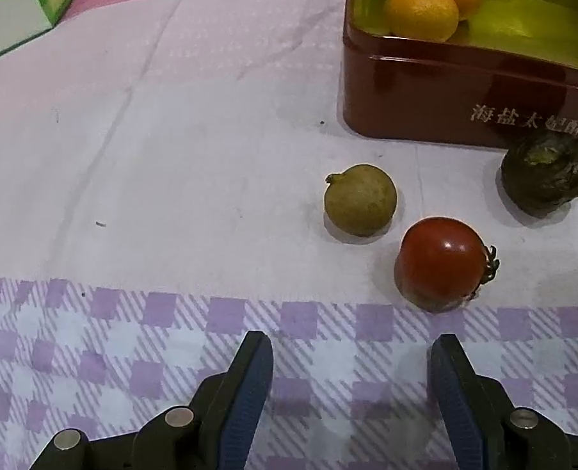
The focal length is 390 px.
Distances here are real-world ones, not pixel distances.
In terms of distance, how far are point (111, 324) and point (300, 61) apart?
0.160 metres

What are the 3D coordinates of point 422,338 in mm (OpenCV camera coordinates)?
(44, 35, 123)

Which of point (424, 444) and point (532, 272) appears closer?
point (424, 444)

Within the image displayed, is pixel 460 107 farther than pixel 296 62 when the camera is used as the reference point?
No

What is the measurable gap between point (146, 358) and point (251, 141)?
4.01 inches

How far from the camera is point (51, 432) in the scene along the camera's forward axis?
0.119 m

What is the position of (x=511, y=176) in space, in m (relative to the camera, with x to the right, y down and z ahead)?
(0.086, -0.024, 0.136)

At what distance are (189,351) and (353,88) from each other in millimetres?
118

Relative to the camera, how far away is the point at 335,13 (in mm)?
225

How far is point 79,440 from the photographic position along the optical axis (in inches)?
2.73

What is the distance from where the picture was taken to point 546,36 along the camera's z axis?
20.3 centimetres

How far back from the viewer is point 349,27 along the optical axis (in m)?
0.133

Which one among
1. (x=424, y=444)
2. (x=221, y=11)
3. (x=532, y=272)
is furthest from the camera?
(x=221, y=11)

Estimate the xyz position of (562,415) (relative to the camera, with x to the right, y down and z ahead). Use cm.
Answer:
(9.2, 6.3, 10.1)

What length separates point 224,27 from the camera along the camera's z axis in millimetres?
228

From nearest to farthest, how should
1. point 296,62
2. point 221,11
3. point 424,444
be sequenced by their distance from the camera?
point 424,444 < point 296,62 < point 221,11

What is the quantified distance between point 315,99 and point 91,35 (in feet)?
0.683

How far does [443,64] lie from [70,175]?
180 mm

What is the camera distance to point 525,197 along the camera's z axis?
0.131 m

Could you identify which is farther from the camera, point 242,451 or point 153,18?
point 153,18

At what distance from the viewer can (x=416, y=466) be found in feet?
0.338

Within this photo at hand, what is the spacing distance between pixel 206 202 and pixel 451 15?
6.31 inches

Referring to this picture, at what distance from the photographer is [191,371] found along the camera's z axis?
127 millimetres
